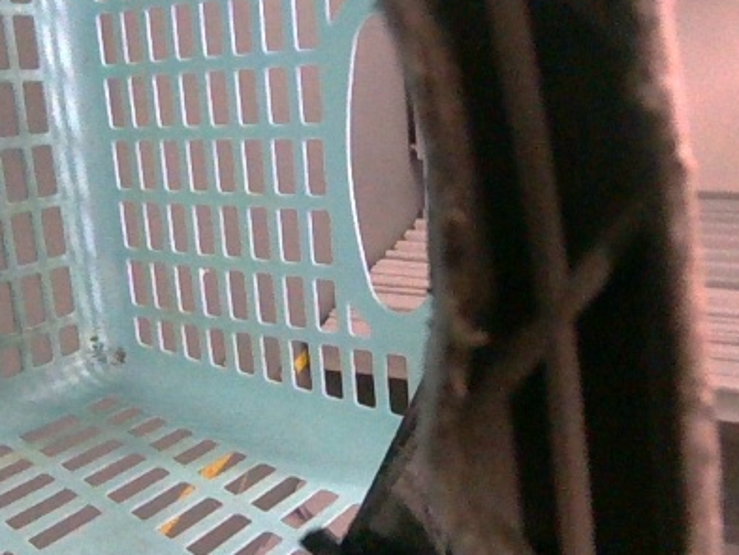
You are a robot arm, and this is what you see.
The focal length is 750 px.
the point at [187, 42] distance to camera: 344 millimetres
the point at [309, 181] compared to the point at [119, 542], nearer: The point at [119, 542]
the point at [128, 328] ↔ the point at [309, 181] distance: 112 millimetres
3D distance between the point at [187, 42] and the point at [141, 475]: 190 millimetres
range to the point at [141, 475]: 287 millimetres
